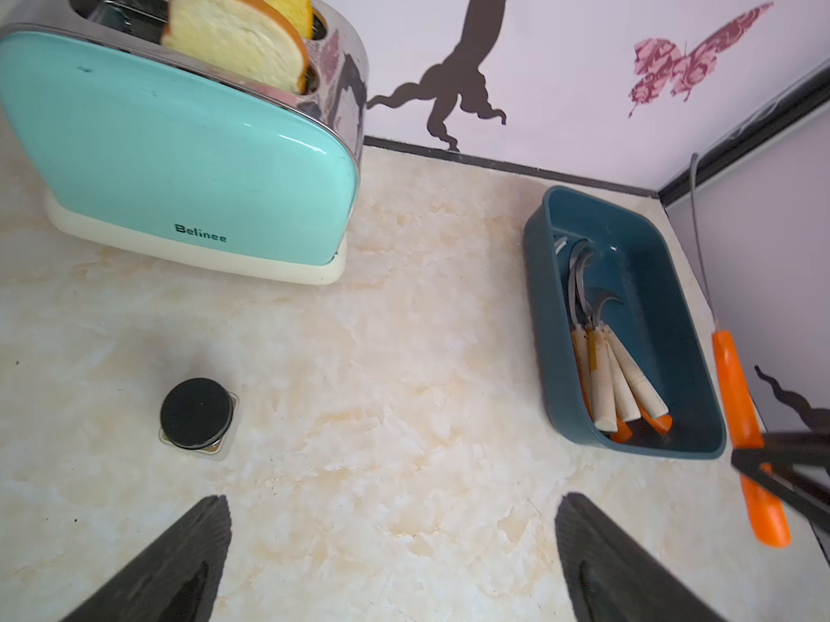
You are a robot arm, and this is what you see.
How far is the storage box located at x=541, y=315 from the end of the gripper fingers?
About 0.443 metres.
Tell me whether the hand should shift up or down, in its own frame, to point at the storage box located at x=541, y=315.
Down.
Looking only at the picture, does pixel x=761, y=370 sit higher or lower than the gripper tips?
Higher.
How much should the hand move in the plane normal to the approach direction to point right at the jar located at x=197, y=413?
Left 0.125 metres, down 0.074 metres.
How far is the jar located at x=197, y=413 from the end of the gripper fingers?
About 0.188 metres.
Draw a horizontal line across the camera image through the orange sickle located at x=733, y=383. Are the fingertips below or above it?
Below.
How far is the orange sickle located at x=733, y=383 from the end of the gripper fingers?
About 0.307 metres.
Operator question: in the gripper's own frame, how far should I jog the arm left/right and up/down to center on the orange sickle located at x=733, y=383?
Right 0.254 metres, down 0.078 metres.
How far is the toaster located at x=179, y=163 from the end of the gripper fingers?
About 0.266 metres.
